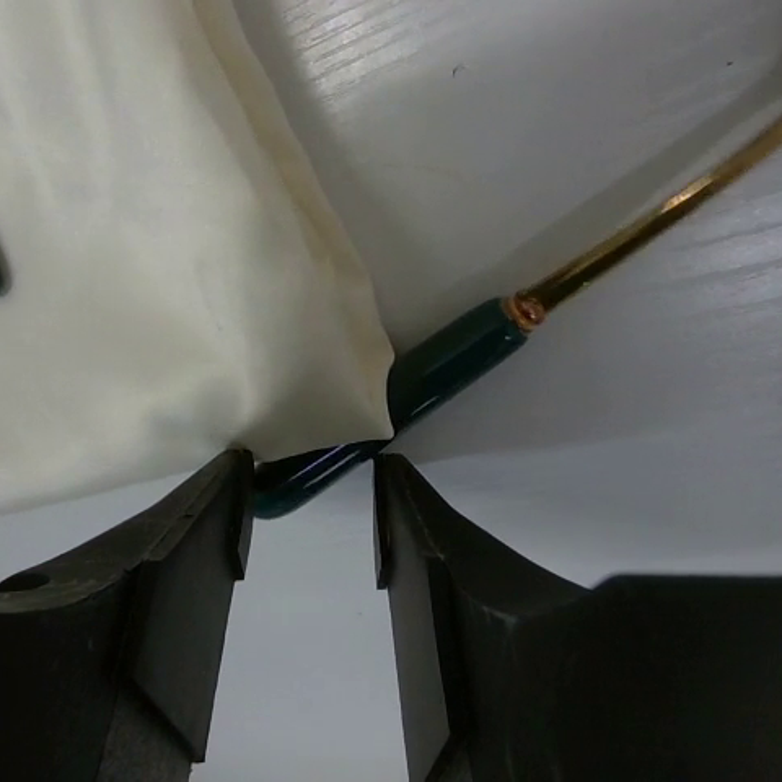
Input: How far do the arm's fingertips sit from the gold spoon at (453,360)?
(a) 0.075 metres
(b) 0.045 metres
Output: b
